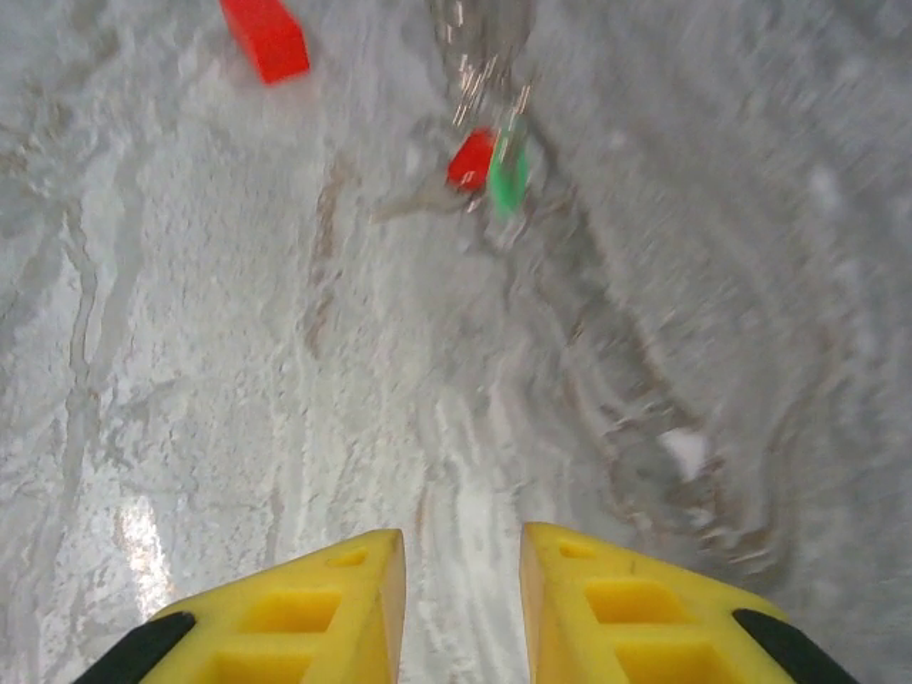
Width across the red key at (470, 160), please.
Answer: The span of the red key at (470, 160) from edge to edge is 19 mm.
The green key at (509, 171) — depth?
Answer: In this image, the depth of the green key at (509, 171) is roughly 297 mm.
